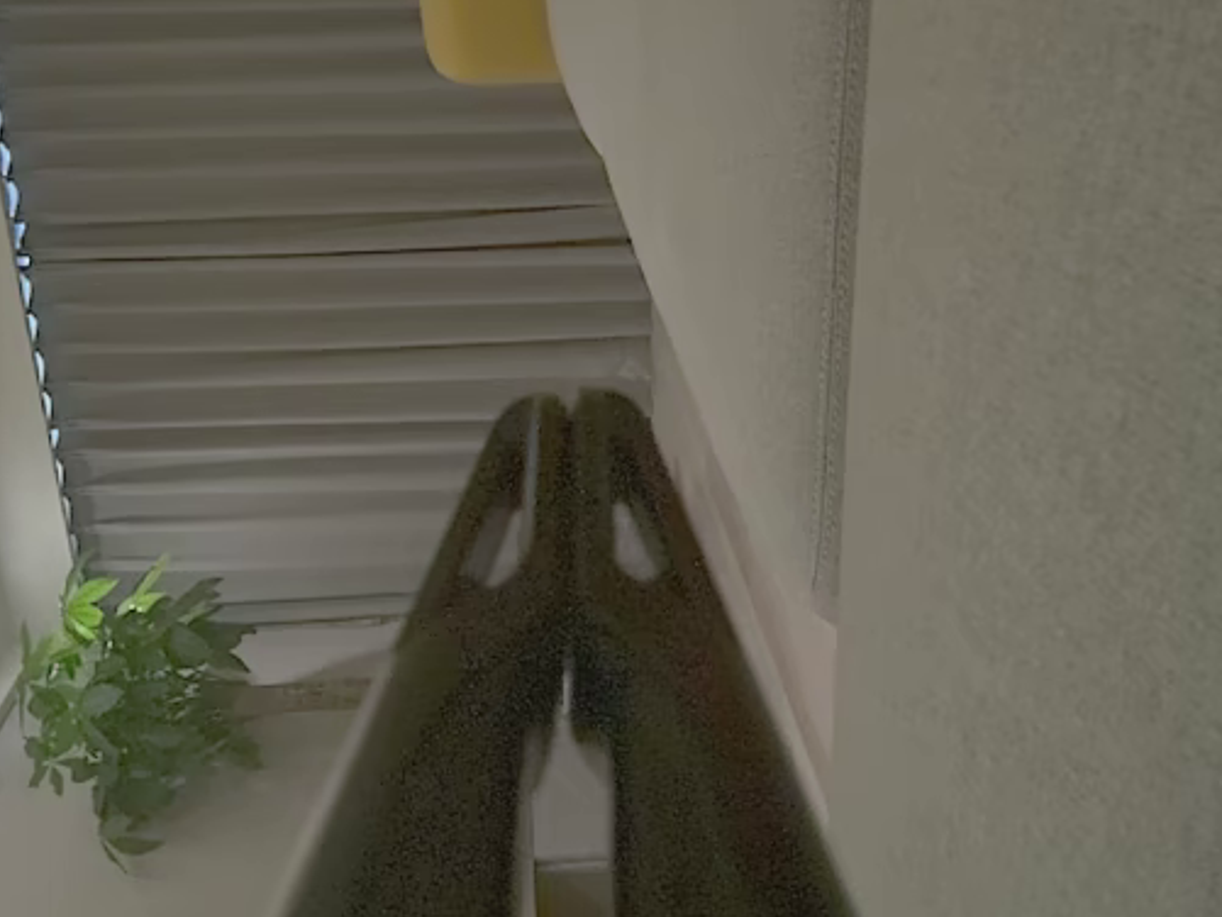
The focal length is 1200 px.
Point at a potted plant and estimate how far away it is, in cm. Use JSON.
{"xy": [128, 693], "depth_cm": 331.1}
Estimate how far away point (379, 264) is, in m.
3.842
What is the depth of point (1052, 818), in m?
0.240
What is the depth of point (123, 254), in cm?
379.5
